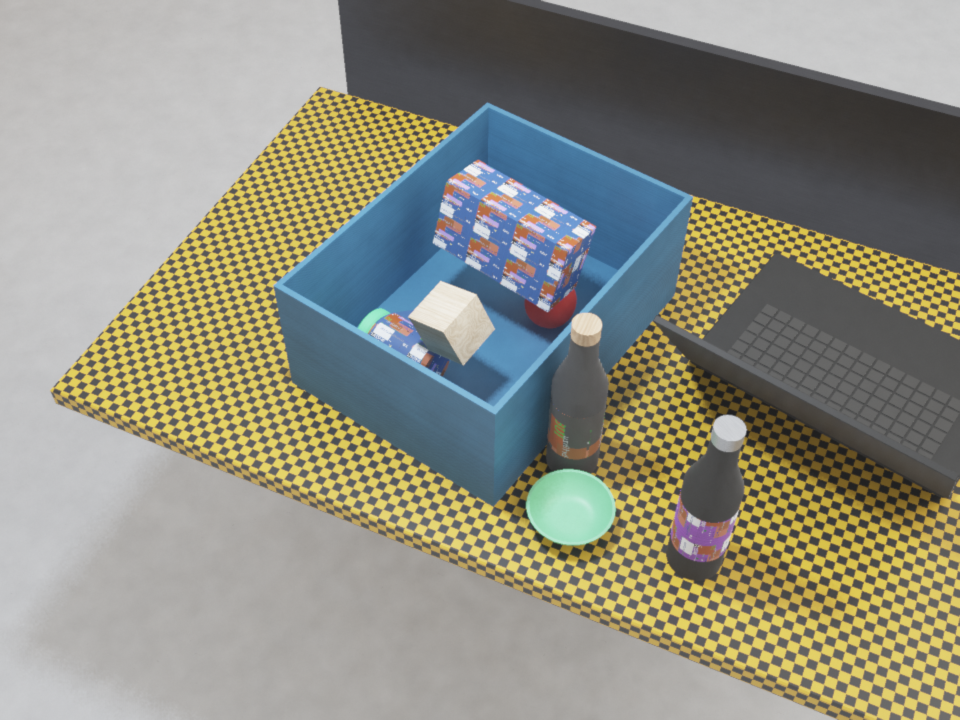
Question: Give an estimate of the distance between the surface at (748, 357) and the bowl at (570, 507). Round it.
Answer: approx. 1ft

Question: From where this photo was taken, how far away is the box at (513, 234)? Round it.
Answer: approx. 4ft

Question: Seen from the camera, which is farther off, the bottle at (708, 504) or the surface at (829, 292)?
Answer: the surface at (829, 292)

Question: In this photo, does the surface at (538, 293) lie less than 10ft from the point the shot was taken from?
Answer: yes

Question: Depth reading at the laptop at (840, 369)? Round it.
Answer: approx. 5ft

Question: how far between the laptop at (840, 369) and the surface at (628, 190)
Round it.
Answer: approx. 1ft

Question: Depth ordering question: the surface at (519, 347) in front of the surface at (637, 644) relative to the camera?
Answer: yes

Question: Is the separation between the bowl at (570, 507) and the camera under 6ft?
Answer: yes

